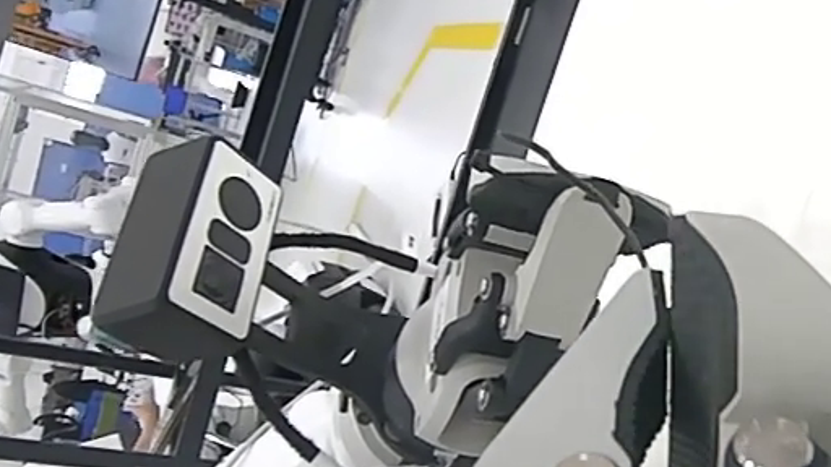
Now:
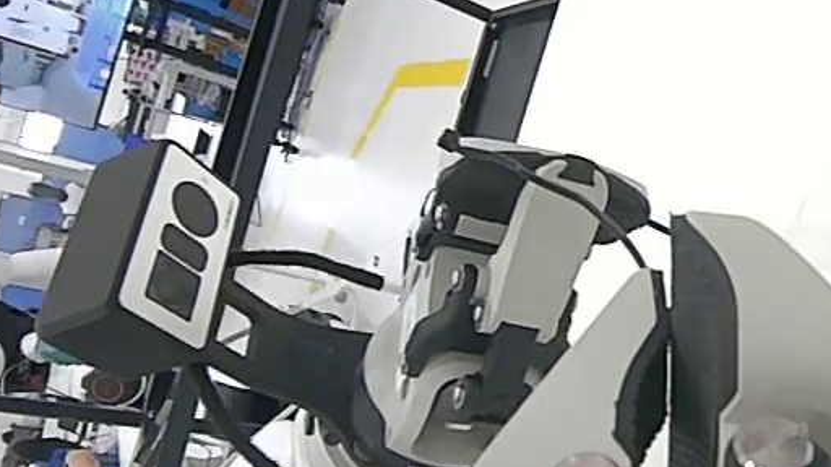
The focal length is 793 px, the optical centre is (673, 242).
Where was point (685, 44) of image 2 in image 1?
[707, 30]
